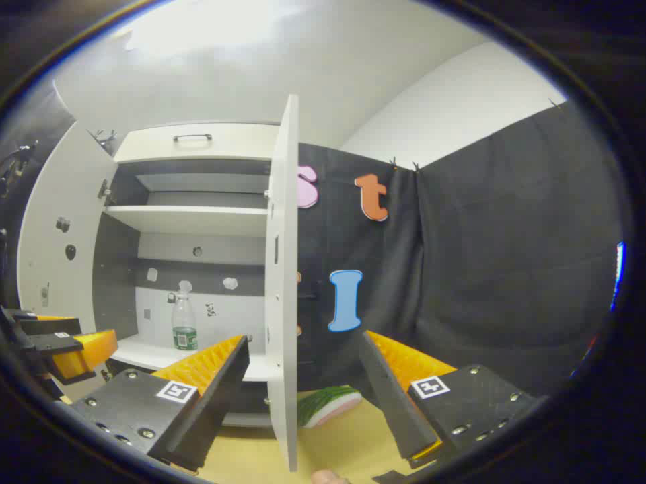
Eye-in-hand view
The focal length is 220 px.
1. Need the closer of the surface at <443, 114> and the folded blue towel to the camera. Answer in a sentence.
There isn't a folded blue towel in this view.
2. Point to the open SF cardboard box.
I can't find the open SF cardboard box in this picture.
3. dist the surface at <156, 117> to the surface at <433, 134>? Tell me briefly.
approx 2622 millimeters
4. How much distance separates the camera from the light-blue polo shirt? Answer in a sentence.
This image doesn't seem to have a light-blue polo shirt in it.
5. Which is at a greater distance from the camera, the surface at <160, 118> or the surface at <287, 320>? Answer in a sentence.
The more distant is the surface at <160, 118>.
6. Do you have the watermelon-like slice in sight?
Yes.
